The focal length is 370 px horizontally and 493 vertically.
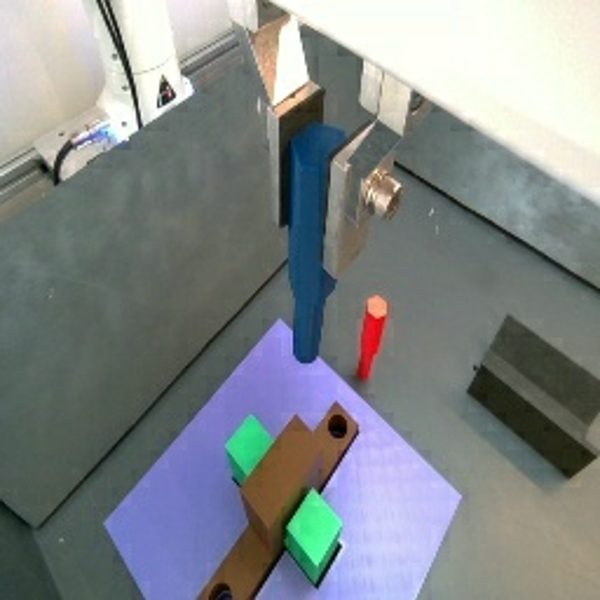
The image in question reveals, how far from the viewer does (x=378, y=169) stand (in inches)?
4.57

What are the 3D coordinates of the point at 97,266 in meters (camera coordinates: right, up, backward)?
(-0.215, 0.030, -0.401)

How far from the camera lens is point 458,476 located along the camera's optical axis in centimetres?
39.4

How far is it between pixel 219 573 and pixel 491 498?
28.3 cm

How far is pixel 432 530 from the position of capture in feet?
1.046

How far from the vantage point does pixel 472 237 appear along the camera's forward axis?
570mm

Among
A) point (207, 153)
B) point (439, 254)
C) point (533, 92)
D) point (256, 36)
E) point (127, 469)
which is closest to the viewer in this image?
point (533, 92)

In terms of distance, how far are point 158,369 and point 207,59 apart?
2.351ft

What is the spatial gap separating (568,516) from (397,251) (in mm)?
315

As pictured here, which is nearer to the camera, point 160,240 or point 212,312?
point 160,240

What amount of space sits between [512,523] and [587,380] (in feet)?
0.513

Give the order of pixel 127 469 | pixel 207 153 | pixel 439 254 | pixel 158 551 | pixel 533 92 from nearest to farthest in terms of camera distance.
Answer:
pixel 533 92, pixel 158 551, pixel 127 469, pixel 207 153, pixel 439 254

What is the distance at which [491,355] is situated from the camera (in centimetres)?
46.0

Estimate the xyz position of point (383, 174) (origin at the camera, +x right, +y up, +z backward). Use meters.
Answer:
(0.029, 0.031, -0.117)

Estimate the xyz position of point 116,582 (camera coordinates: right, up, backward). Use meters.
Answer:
(-0.170, -0.202, -0.350)

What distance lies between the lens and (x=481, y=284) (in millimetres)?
525

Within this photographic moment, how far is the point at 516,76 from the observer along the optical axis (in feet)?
0.208

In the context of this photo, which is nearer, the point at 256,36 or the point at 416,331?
the point at 256,36

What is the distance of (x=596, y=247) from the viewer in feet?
1.687

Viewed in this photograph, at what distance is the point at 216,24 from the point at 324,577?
1003mm

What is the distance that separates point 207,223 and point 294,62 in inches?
14.08

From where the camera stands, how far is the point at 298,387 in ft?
1.273
